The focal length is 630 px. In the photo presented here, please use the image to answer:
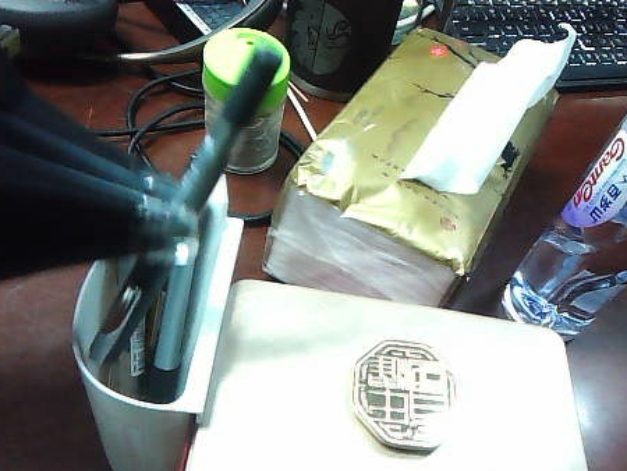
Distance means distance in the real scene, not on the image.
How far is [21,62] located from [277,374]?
33.5cm

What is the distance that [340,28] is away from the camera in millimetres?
451

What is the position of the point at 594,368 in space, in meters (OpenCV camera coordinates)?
(0.175, 0.083, 0.380)

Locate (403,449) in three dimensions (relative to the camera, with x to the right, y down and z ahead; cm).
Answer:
(3.3, 8.0, 23.2)

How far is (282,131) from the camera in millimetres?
458

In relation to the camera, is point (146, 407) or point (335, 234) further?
point (335, 234)

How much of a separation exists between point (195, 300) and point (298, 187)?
8.5 cm

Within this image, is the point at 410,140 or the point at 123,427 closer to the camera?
the point at 123,427

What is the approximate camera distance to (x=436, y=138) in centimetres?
32.6

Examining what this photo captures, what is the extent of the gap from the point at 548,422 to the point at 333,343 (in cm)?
9.4

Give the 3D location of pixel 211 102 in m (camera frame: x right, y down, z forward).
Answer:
(-0.061, -0.080, 0.392)

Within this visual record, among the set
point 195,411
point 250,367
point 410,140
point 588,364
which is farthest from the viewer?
point 588,364

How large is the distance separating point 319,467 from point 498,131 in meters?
0.174

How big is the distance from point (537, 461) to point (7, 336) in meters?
0.262

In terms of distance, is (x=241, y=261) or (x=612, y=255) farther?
(x=241, y=261)

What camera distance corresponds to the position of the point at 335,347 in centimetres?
25.6

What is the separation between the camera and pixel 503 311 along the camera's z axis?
15.89 inches

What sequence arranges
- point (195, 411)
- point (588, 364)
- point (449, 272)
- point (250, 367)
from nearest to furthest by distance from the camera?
point (195, 411)
point (250, 367)
point (449, 272)
point (588, 364)

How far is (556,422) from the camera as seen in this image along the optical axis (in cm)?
25.1

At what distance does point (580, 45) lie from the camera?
58.8 cm

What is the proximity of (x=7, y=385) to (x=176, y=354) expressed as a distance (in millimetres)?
108

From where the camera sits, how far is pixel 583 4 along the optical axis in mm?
630

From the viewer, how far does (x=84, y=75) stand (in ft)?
1.527
